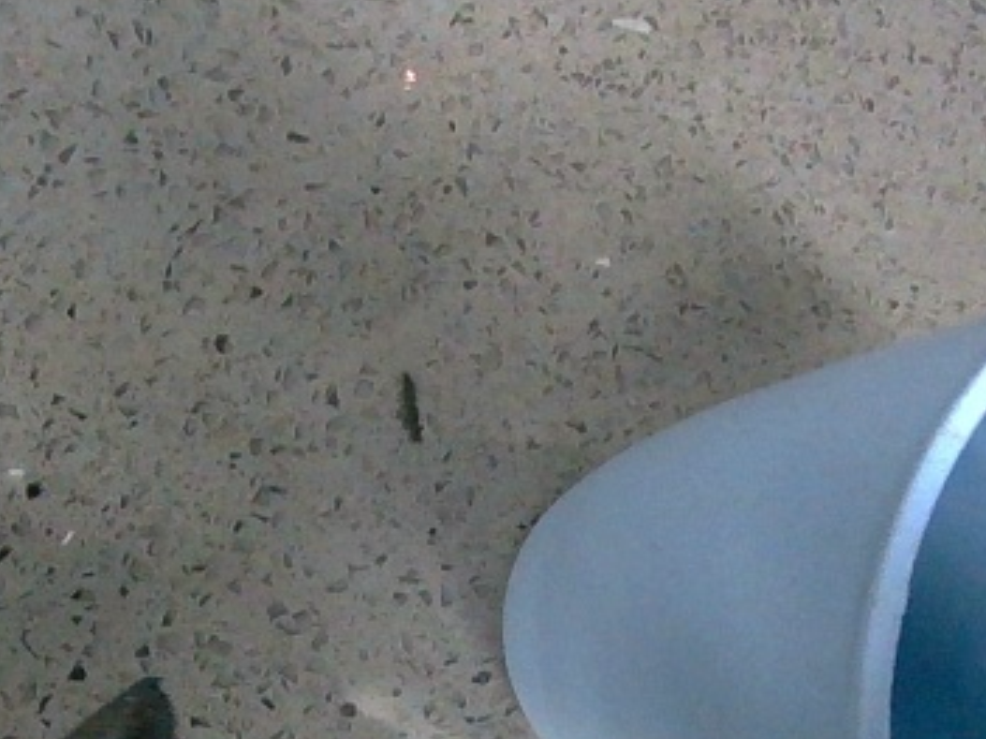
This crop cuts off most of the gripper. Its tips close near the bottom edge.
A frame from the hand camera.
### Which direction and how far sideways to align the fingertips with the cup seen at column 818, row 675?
Maybe 14 millimetres to the right.

